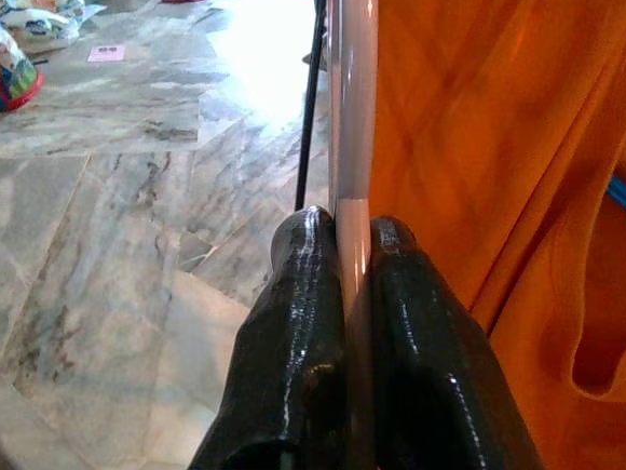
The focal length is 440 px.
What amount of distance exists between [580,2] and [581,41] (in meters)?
0.015

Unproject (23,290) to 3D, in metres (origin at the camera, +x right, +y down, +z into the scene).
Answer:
(-0.629, 0.119, 0.952)

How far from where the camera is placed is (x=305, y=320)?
6.2 centimetres

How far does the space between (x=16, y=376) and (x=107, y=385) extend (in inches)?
6.83

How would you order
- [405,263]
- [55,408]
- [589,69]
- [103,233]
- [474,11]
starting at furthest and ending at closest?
[103,233] > [55,408] > [474,11] > [589,69] > [405,263]

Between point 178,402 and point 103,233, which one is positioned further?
point 103,233

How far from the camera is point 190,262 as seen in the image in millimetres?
1021

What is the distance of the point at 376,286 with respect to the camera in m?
0.074

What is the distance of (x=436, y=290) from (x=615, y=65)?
0.155m

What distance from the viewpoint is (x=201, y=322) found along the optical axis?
921 mm

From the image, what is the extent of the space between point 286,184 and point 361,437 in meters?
1.162

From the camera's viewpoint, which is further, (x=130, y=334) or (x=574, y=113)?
(x=130, y=334)

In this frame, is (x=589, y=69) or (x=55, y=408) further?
(x=55, y=408)

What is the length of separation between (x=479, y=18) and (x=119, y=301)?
3.009 feet

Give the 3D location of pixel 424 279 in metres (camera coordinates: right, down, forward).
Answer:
(0.018, 0.007, 0.070)

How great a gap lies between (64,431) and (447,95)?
85.1 cm

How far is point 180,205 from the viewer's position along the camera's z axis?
1.140m

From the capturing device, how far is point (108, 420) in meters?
0.790

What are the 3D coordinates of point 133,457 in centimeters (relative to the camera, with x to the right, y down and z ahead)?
(-30.6, 37.7, 75.3)

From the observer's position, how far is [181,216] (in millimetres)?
1116

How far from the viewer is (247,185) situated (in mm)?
1205

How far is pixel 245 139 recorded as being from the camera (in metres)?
1.339

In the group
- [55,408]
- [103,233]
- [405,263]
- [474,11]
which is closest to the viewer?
[405,263]
